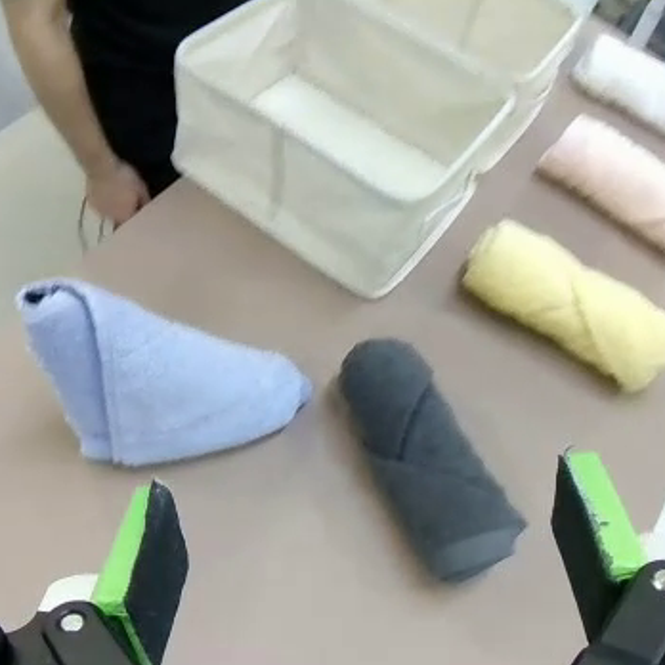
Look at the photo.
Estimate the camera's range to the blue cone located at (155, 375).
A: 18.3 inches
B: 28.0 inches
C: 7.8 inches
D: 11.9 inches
A
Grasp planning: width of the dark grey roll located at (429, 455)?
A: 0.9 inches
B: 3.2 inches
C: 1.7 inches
B
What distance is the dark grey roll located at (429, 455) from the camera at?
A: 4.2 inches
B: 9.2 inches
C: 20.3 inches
C
